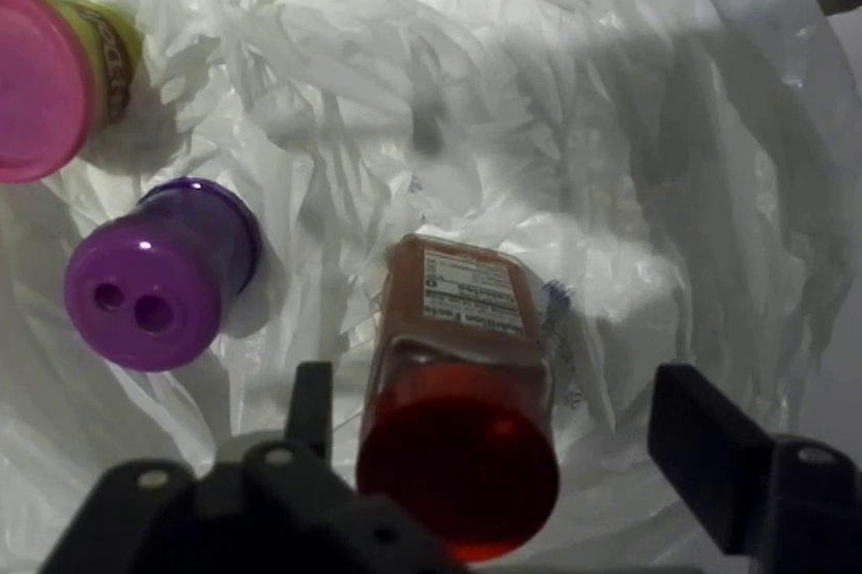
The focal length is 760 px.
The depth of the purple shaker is 20.3 cm.
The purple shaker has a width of 4.1 cm.
